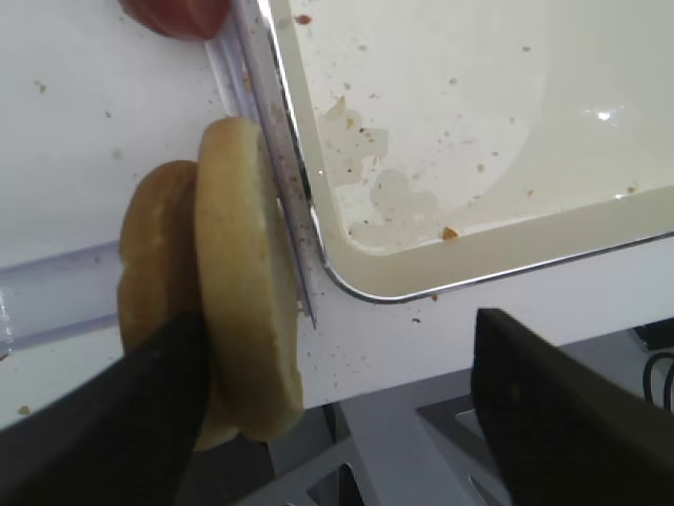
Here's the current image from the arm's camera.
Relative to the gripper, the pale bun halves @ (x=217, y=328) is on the left.
